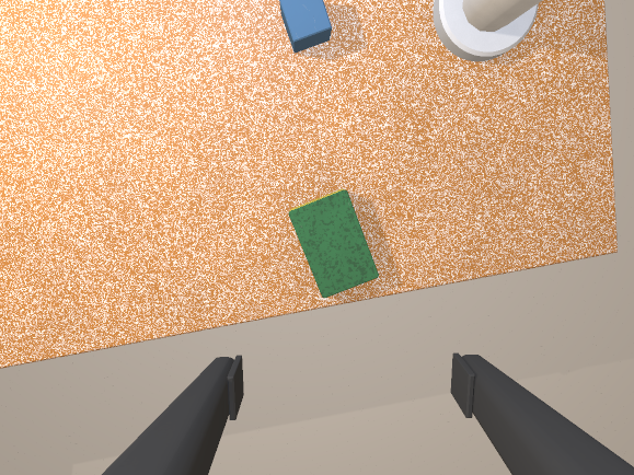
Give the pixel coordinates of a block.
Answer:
(306, 19)

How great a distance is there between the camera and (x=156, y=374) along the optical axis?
115.9 centimetres

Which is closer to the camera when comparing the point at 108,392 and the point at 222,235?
the point at 222,235

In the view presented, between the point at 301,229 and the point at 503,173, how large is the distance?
0.209m

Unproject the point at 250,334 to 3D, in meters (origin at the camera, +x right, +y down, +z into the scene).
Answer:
(-0.192, 0.279, 1.151)

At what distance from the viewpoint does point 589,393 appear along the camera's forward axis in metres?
1.224

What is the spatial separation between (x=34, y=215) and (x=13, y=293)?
0.085 meters

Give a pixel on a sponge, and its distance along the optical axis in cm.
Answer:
(333, 243), 37.9 cm

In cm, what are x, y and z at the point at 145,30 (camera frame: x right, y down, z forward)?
(-15.7, -18.9, 36.8)

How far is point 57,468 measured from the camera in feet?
3.916

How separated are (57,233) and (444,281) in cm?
39.1

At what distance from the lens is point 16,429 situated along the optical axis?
3.834 ft

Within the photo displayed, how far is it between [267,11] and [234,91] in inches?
3.03

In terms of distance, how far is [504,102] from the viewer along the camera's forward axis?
0.391 m

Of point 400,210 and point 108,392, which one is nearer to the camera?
point 400,210

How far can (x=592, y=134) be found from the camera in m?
0.399

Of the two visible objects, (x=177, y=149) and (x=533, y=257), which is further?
(x=533, y=257)

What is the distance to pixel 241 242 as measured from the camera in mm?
402

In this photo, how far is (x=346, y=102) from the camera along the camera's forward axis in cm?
38.5
